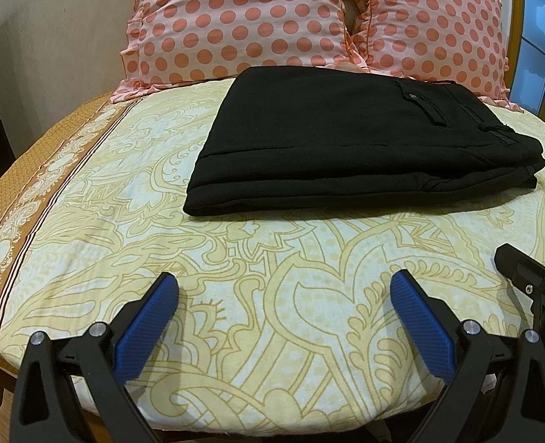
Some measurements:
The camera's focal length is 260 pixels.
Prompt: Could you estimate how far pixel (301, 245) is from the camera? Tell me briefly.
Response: Relative to the camera, pixel (301, 245) sits at a depth of 5.2in.

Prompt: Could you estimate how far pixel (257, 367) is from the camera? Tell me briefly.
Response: Relative to the camera, pixel (257, 367) sits at a depth of 3.5in.

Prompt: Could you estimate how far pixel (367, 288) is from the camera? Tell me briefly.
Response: Relative to the camera, pixel (367, 288) sits at a depth of 4.4in.

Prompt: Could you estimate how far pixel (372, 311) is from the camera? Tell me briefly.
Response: Relative to the camera, pixel (372, 311) sits at a depth of 4.1in.

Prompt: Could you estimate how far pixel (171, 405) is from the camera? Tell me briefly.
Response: Relative to the camera, pixel (171, 405) sits at a depth of 3.0in.

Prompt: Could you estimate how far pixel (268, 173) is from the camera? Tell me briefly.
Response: Relative to the camera, pixel (268, 173) sits at a depth of 5.7in.

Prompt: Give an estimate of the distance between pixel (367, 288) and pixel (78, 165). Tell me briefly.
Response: The distance separating pixel (367, 288) and pixel (78, 165) is roughly 11.4in.

